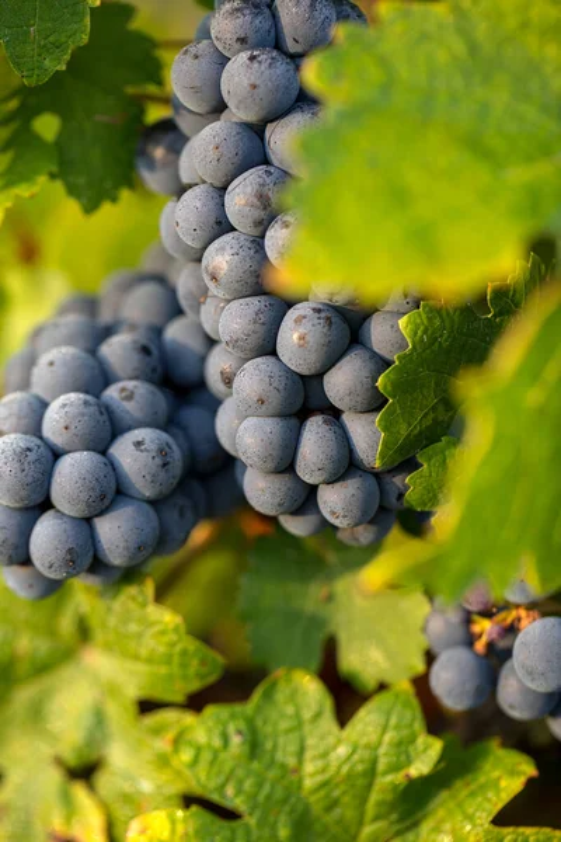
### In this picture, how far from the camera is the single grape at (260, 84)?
Approx. 24.7 cm

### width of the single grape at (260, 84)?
Approx. 1.4 cm

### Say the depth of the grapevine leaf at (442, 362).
Approx. 25.2 cm

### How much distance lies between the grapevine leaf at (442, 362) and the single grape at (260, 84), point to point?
Approx. 5.9 cm

